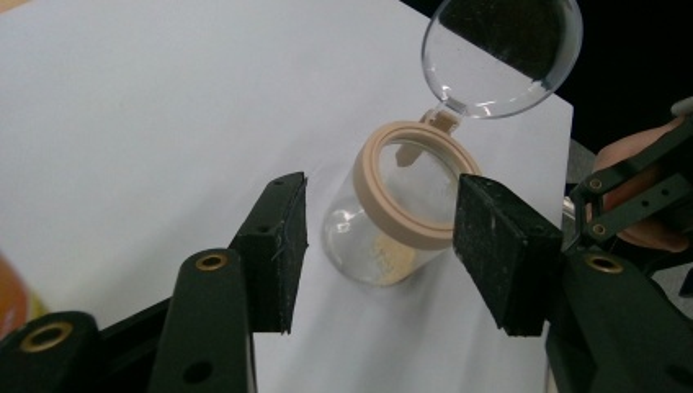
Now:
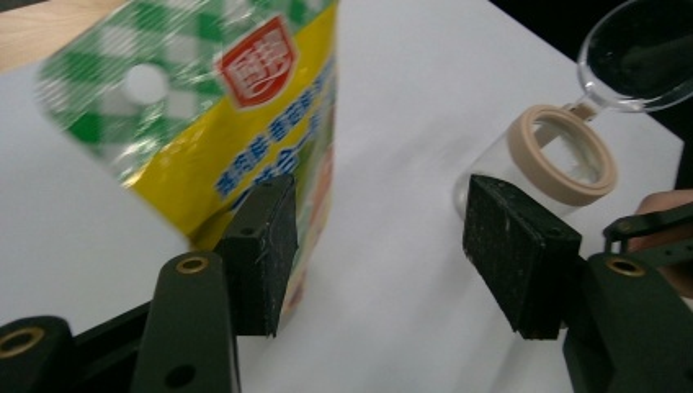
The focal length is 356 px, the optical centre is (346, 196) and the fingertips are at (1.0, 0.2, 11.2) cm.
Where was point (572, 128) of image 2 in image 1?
[435, 144]
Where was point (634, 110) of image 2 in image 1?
[494, 116]
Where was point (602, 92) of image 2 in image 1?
[458, 96]
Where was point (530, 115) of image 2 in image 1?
[378, 138]
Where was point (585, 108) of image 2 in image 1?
[446, 117]
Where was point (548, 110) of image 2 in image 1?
[404, 128]
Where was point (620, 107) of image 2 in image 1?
[478, 113]
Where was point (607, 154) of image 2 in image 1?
[473, 168]
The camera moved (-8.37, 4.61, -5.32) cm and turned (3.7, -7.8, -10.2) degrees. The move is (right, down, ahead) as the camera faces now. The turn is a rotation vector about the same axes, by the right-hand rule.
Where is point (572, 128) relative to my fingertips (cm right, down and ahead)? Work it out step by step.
Match in image 1: (435, 144)
Lens distortion: small
Without the rotation = (435, 144) rotated by (-3.7, 7.8, 10.2) degrees = (494, 187)
Parallax in x = 494 − 572 = -78 px
Pixels from centre = 494 − 346 = 148 px
Depth = (focal length × move right − pixels from centre × move ahead) ÷ parallax = (356 × (-8.37) − 148 × (-5.32)) ÷ (-78) = (-2979.72 − (-787.36)) ÷ (-78) = -2192.36 ÷ (-78) = 28.1 cm
Right of the camera ≈ 18.0 cm
Down from the camera ≈ -5.4 cm
From the fingertips = (right, down, depth) − fingertips = (18.0, -5.4, 28.1) − (1.0, 0.2, 11.2) = (17.0, -5.6, 16.9) cm
Would the fingertips close on that exact spot? no
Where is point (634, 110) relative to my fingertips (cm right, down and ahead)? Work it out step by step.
Match in image 1: (494, 116)
Lens distortion: small
Without the rotation = (494, 116) rotated by (-3.7, 7.8, 10.2) degrees = (563, 168)
Parallax in x = 563 − 634 = -71 px
Pixels from centre = 563 − 346 = 217 px
Depth = (focal length × move right − pixels from centre × move ahead) ÷ parallax = (356 × (-8.37) − 217 × (-5.32)) ÷ (-71) = (-2979.72 − (-1154.44)) ÷ (-71) = -1825.28 ÷ (-71) = 25.7 cm
Right of the camera ≈ 21.1 cm
Down from the camera ≈ -6.3 cm
From the fingertips = (right, down, depth) − fingertips = (21.1, -6.3, 25.7) − (1.0, 0.2, 11.2) = (20.1, -6.5, 14.5) cm
Would the fingertips close on that exact spot? no
